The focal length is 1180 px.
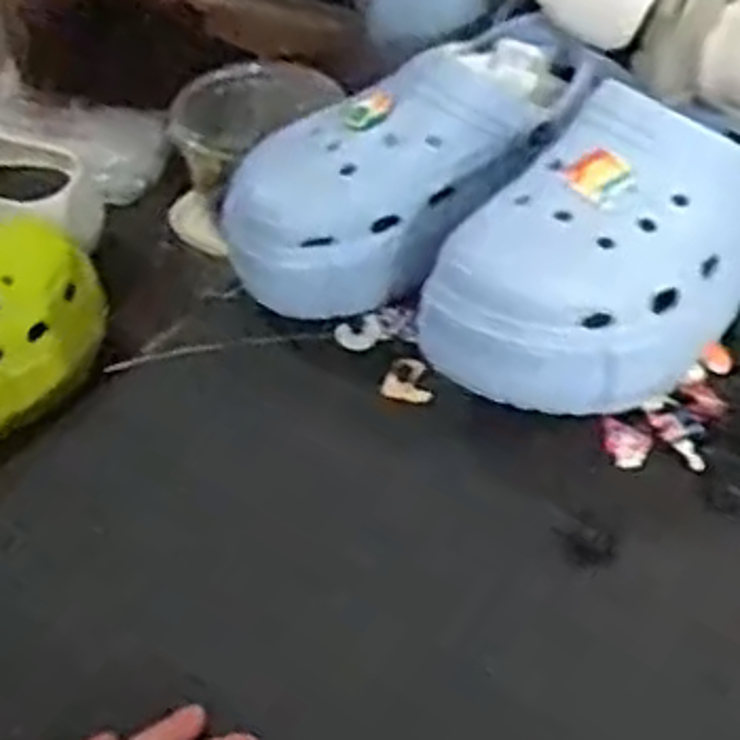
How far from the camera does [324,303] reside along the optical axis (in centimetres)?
65.2

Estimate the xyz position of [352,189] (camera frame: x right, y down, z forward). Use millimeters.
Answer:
(-10, -95, 632)

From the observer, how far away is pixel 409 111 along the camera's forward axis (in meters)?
0.634

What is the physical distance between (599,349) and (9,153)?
0.510m

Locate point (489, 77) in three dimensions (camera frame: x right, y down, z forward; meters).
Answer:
(0.062, -0.152, 0.636)

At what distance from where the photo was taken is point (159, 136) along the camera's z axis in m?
0.945

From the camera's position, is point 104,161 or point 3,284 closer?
point 3,284

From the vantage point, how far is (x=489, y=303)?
561 mm

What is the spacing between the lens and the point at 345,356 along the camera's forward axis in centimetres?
64.9

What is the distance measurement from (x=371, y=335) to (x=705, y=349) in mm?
174

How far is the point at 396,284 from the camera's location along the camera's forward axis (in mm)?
660

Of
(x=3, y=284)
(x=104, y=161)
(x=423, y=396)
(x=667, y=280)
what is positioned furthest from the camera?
(x=104, y=161)

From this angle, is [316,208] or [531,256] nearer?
[531,256]

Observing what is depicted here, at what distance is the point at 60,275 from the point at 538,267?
1.099ft

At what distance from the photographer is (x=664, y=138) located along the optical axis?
1.938ft

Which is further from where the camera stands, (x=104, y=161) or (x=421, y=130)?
(x=104, y=161)

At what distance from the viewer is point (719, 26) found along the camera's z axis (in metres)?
0.642

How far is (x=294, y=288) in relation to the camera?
0.640 meters

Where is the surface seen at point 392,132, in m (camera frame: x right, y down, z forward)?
(0.011, -0.125, 0.638)

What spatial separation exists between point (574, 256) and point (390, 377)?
0.119 meters

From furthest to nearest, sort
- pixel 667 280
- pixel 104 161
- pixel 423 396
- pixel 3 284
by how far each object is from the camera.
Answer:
pixel 104 161 → pixel 3 284 → pixel 423 396 → pixel 667 280

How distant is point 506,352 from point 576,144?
0.119 m

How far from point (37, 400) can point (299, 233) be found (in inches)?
8.95
